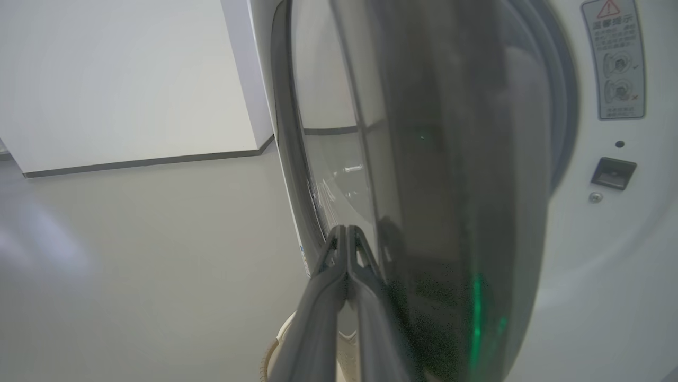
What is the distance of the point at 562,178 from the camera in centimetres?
20.3

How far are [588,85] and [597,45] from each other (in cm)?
2.6

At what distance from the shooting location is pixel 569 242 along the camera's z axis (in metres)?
0.214

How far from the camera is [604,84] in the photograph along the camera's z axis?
0.166 metres

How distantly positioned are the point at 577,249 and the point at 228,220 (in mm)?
1009

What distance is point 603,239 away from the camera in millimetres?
195

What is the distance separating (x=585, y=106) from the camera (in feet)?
0.585

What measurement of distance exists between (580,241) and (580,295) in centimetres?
4.9

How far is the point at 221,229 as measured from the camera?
37.69 inches

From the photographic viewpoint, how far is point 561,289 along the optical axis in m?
0.227

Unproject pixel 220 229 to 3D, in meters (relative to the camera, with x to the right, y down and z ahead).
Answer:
(-0.425, 0.151, 0.951)

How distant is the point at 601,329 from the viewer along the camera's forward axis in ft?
0.677

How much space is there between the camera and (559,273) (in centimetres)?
22.5

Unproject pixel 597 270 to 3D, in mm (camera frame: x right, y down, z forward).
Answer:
(213, 67, 202)

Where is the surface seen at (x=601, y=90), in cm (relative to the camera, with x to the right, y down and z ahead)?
(18.2, -6.7, 16.8)
